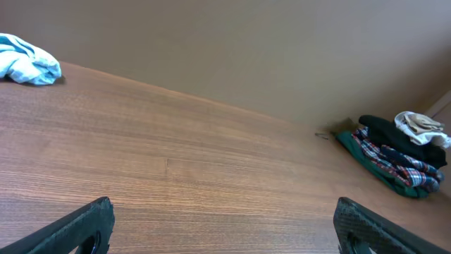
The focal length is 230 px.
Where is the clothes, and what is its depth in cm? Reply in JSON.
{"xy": [29, 63], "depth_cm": 38.6}
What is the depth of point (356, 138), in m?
0.754
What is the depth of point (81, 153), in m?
0.317
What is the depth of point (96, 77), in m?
0.510
